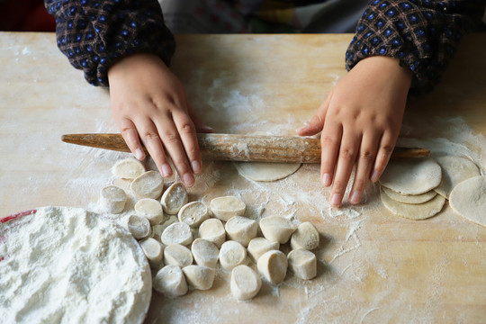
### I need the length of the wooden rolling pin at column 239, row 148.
~33.9 centimeters.

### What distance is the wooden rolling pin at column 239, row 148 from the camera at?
~53.3 centimeters.

